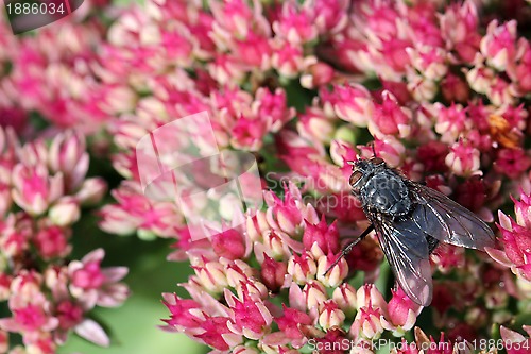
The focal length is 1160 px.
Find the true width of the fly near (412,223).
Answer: 0.010 metres
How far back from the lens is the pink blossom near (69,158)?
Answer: 0.108 metres
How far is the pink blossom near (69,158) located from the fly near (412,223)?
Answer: 0.036 metres
